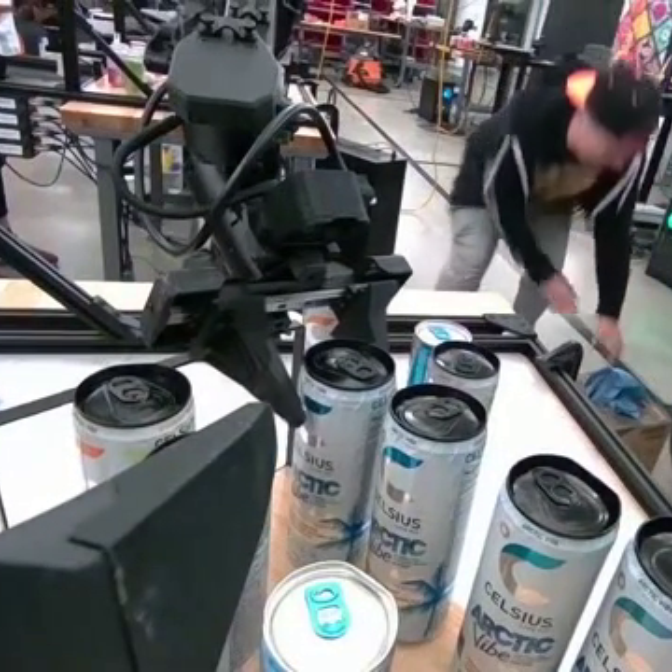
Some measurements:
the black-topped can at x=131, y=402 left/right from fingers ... Left: 15.1 centimetres.
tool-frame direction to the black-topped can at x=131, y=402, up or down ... Down.
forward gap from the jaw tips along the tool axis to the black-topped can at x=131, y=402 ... 16.8 centimetres.
